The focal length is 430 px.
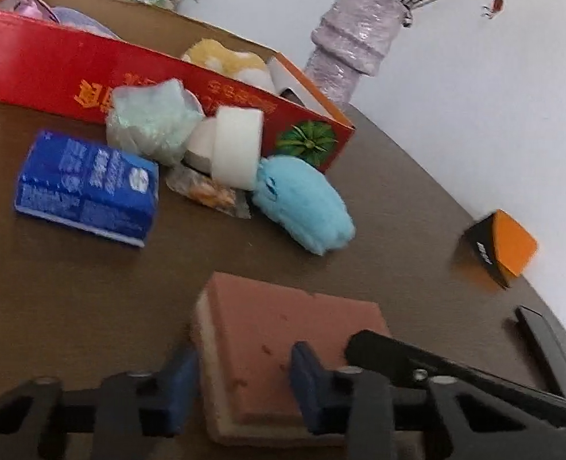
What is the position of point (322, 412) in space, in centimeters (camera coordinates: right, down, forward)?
(1.0, 4.2, 9.4)

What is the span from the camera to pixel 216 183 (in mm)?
288

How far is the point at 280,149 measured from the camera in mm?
374

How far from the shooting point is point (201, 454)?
0.149 metres

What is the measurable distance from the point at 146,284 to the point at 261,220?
126 mm

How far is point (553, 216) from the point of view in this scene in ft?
2.007

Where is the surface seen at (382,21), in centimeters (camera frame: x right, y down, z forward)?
(17.5, -35.6, 66.2)

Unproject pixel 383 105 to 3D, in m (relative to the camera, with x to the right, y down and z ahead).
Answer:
(0.227, -0.279, 0.920)

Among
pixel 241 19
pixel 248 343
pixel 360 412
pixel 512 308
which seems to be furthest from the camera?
pixel 241 19

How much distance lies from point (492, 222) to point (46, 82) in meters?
0.563

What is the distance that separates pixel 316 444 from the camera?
0.572 ft

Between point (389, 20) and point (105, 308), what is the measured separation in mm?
678

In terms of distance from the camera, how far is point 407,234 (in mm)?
457

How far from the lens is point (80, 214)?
0.654ft

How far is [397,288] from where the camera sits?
1.131 feet

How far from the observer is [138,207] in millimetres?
209

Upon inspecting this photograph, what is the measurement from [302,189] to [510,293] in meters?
0.378

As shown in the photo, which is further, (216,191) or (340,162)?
(340,162)

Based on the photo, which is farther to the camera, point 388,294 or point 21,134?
point 388,294

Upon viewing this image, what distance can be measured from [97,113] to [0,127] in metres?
0.078

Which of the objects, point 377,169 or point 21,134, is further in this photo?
point 377,169

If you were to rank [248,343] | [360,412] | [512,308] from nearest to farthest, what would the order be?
1. [360,412]
2. [248,343]
3. [512,308]
